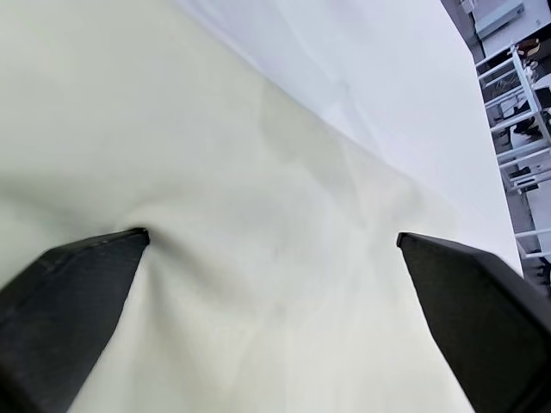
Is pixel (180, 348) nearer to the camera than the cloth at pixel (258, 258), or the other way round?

Pixel (180, 348)

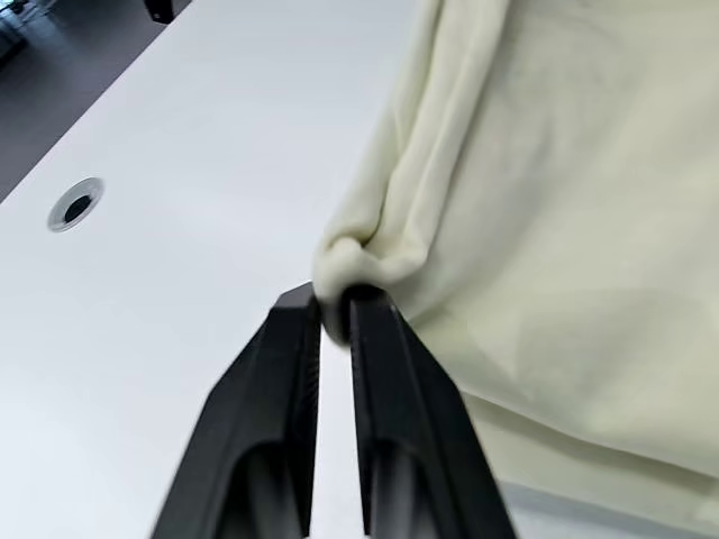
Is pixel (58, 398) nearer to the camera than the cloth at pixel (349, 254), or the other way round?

The cloth at pixel (349, 254)

